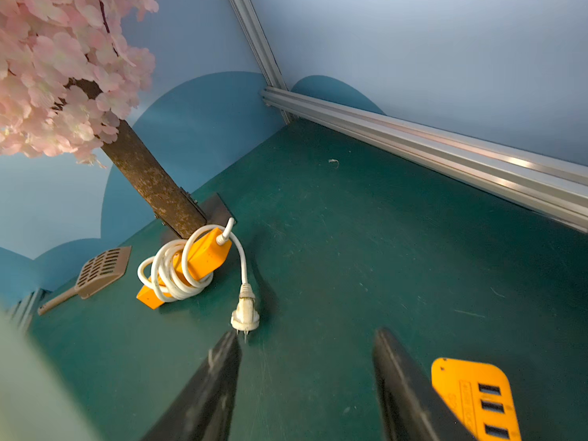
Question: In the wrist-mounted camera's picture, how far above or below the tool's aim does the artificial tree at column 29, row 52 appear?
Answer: Up: 9.3 cm.

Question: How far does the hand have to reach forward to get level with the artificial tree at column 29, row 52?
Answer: 25.5 cm.

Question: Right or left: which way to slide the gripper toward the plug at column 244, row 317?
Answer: Left.

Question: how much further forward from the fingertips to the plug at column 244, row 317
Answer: 16.0 cm.

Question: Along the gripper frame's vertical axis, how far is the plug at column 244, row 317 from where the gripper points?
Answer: Down: 16.7 cm.

